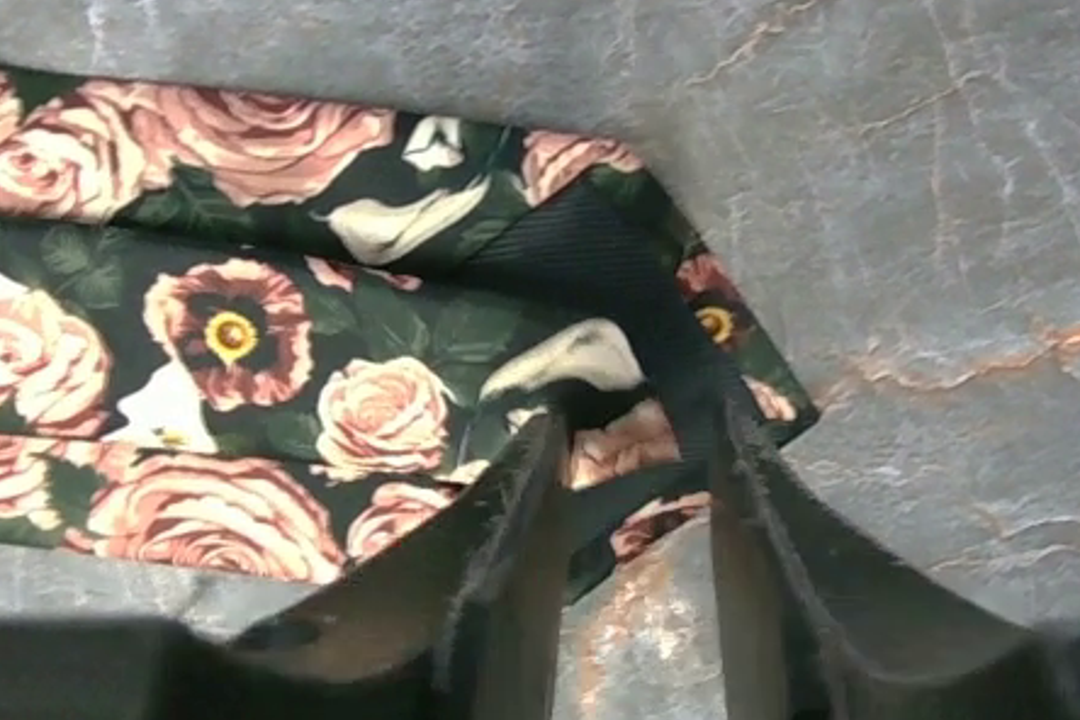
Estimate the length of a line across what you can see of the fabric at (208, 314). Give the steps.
Actual size: about 7.4 cm
Edges: (178, 562), (235, 91)
Size in pixels = sqrt((235 - 178)^2 + (562 - 91)^2) = 474 px
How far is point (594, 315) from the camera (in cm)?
15.9
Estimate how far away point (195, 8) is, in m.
0.15
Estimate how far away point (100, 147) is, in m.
0.15
